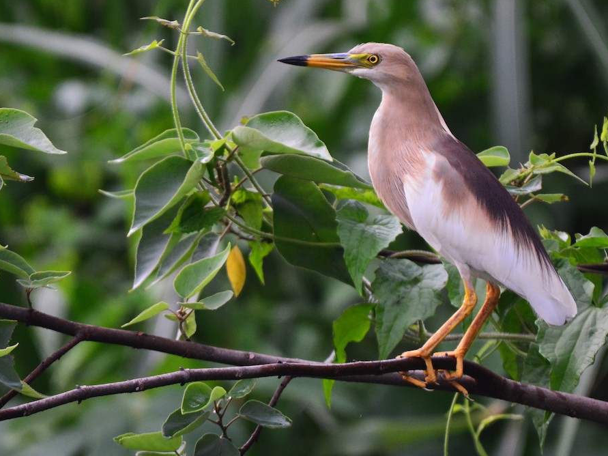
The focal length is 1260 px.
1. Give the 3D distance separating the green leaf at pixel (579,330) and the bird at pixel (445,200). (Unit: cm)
15.2 cm
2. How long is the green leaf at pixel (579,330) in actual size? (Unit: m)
0.083 m
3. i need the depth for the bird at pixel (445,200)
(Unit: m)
1.017 m
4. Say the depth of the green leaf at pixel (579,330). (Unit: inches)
37.1 in
